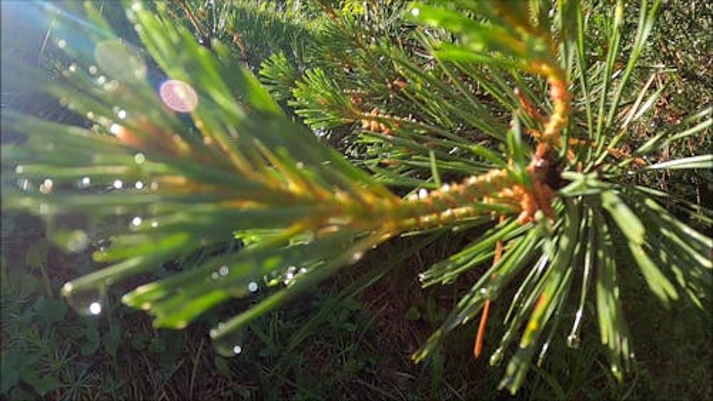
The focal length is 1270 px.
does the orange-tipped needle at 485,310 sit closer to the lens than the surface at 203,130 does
No.

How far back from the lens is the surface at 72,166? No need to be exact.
Roughly 0.35 m.

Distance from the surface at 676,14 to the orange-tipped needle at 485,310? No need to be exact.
I'd say 0.18 m.

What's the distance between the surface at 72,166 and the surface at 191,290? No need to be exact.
roughly 0.05 m

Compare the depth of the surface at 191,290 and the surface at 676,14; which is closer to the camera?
It looks like the surface at 191,290 is nearer.

